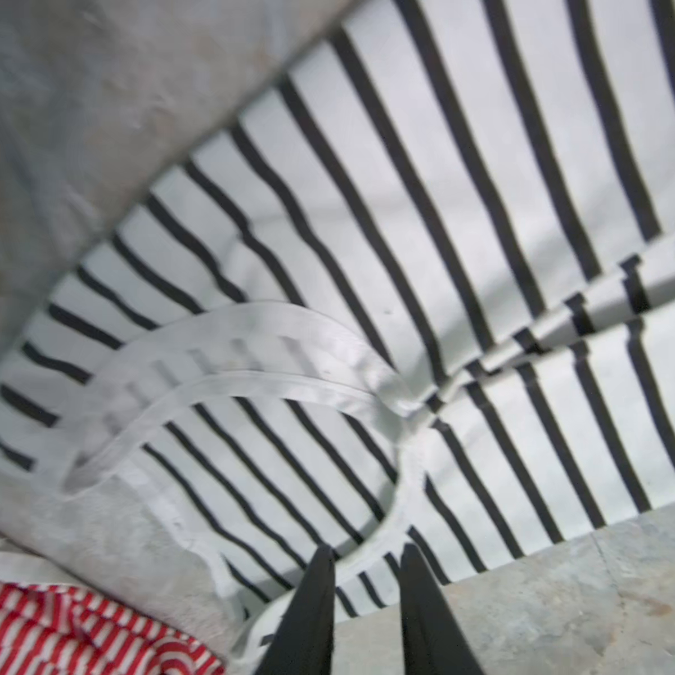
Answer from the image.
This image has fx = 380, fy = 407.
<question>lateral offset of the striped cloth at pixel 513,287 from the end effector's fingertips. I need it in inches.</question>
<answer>Right: 2.1 in.</answer>
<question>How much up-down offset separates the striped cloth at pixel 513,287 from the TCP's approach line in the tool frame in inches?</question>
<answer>Up: 1.8 in.</answer>
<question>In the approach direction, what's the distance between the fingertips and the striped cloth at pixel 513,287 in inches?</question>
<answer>2.6 in.</answer>
